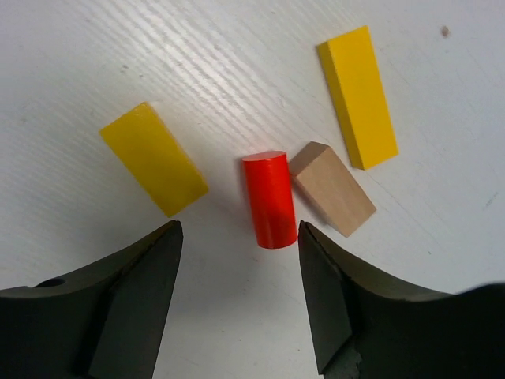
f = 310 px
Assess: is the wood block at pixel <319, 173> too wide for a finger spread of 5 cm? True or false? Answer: False.
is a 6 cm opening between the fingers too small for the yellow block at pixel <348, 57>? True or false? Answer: False.
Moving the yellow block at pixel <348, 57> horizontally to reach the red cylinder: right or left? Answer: Left.
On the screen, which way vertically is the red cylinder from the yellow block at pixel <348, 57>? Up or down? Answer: Down.
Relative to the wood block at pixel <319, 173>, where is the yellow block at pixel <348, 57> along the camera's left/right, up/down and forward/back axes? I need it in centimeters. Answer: 1.5 cm right / 6.2 cm up / 0.0 cm forward.
